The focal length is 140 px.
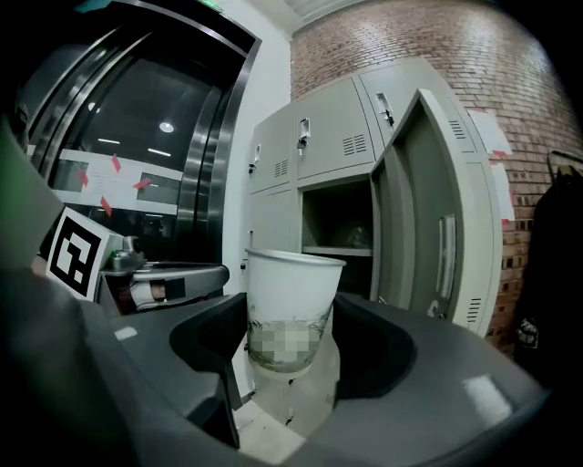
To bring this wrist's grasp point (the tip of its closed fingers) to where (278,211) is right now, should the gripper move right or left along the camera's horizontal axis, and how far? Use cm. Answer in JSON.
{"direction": "left", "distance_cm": 4.3}

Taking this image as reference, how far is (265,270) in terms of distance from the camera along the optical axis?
0.073m

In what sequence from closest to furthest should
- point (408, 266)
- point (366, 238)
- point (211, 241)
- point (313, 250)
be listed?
point (408, 266), point (366, 238), point (313, 250), point (211, 241)

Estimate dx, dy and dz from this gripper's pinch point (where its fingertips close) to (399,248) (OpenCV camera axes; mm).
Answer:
(189, -21, 90)

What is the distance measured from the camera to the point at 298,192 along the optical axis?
47.9 centimetres

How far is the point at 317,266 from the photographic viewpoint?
7.1 cm

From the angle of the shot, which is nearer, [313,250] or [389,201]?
[389,201]

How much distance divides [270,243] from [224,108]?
80.8cm

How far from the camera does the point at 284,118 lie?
1.781ft

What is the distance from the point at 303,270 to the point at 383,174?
327 mm

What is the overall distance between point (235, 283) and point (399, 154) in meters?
0.764

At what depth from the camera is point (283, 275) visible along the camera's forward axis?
69mm

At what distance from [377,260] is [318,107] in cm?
58.4

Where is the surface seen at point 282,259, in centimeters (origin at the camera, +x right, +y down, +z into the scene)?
(-0.4, 1.5, 7.0)

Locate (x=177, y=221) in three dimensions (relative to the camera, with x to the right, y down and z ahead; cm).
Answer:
(-58.6, -4.4, 58.8)

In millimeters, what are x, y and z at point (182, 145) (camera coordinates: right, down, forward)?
(-613, -476, 584)

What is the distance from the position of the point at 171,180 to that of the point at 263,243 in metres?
0.602

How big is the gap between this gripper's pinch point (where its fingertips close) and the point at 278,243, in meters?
0.408

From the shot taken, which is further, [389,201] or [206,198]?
[206,198]

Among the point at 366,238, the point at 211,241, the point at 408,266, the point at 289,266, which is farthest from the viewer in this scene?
the point at 211,241

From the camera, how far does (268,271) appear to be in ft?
0.236

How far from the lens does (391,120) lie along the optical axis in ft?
0.847

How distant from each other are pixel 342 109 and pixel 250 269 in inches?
22.32

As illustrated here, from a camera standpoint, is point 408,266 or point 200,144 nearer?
point 408,266

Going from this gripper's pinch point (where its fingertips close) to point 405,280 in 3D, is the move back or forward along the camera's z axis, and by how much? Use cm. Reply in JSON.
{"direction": "forward", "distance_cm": 6.9}

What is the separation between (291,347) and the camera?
2.63 inches

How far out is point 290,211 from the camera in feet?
1.610
